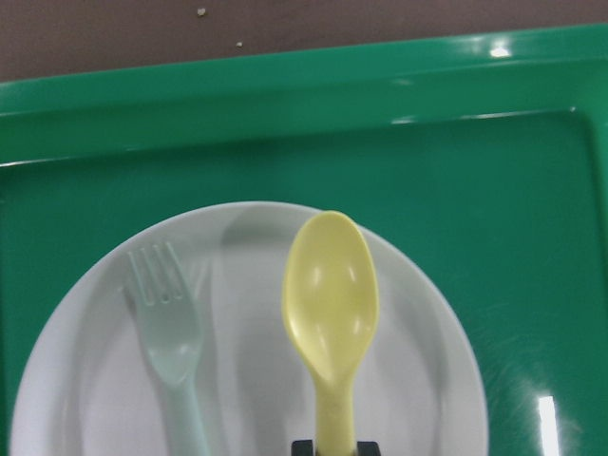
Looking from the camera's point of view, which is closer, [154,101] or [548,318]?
[154,101]

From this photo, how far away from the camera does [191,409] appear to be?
0.190m

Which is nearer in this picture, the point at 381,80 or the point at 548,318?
the point at 381,80

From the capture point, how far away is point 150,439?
0.625 ft

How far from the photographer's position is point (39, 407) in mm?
182

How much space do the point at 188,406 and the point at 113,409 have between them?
33 mm

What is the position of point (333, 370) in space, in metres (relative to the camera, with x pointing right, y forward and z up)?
(0.010, 0.151, -0.048)

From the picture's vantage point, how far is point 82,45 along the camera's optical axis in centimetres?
20.8

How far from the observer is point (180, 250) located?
189mm

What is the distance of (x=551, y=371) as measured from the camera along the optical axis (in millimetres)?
200

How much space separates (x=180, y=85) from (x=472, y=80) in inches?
4.67

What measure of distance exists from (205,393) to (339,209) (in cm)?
10.1

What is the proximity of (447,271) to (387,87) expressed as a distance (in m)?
0.086

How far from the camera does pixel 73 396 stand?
0.616ft

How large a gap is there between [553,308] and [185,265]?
6.57 inches

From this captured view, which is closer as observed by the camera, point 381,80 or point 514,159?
point 381,80

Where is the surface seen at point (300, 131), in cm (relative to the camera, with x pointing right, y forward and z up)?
(-0.2, 20.3, 4.5)

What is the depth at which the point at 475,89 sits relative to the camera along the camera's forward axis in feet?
0.620

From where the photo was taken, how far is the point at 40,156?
0.200 meters

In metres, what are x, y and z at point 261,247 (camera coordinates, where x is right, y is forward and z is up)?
(-0.019, 0.195, -0.008)

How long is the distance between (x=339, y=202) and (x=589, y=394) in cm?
14.3
